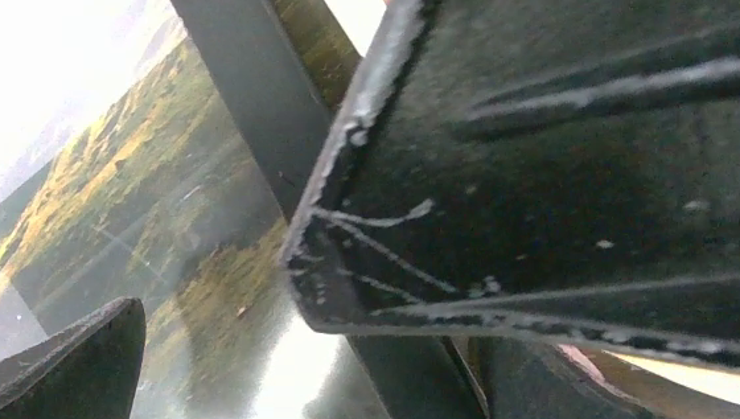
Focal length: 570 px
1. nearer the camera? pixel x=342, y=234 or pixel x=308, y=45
pixel x=342, y=234
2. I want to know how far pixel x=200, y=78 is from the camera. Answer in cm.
16.1
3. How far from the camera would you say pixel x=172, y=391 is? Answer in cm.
16.5
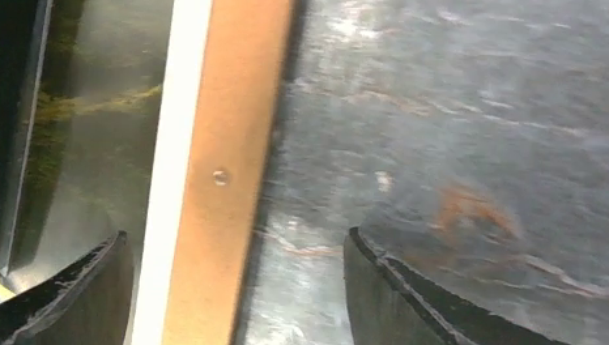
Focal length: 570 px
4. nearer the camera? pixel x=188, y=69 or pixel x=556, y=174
pixel x=556, y=174
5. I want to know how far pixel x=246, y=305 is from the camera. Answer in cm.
17.9
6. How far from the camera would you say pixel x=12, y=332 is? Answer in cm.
7.8
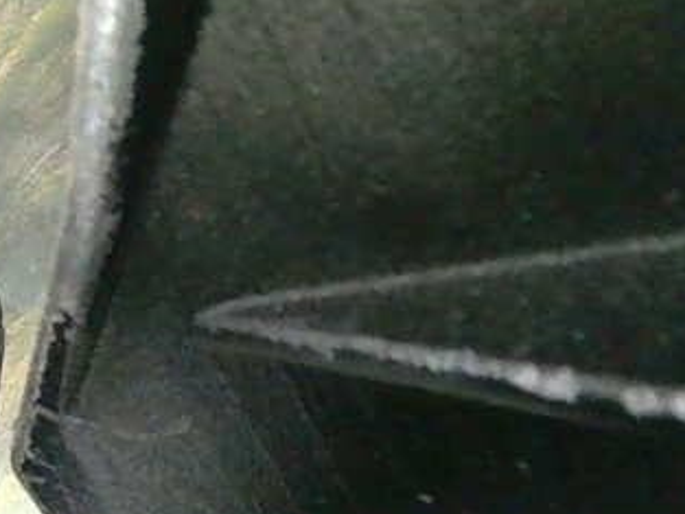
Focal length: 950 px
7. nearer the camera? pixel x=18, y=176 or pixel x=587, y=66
pixel x=587, y=66
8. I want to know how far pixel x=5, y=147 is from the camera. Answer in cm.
16.5
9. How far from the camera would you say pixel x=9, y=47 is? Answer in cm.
16.2
